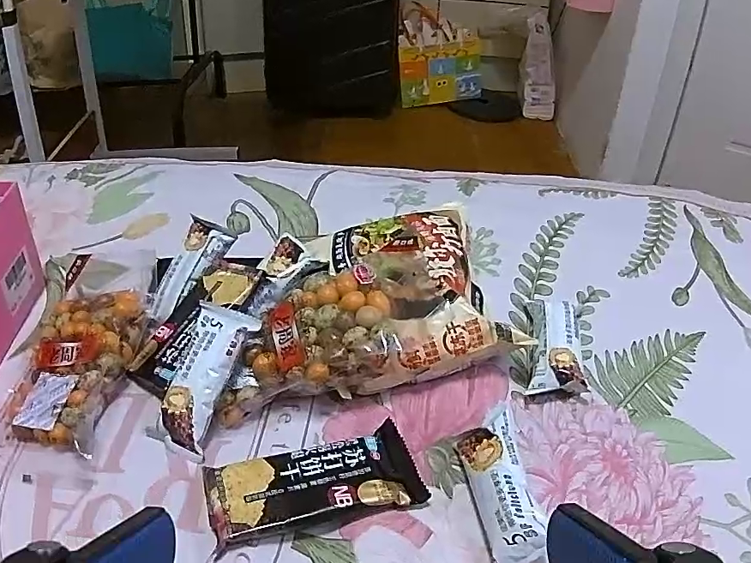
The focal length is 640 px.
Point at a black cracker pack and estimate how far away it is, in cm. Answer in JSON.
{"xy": [312, 484], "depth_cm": 37.1}
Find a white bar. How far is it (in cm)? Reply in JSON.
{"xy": [500, 497], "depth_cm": 34.5}
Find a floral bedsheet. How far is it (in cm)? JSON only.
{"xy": [668, 290], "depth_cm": 52.3}
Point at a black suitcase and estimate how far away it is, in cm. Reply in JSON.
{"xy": [330, 20], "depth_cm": 148.4}
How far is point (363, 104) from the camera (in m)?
1.684
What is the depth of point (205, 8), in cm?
157.5
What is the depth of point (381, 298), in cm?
42.4
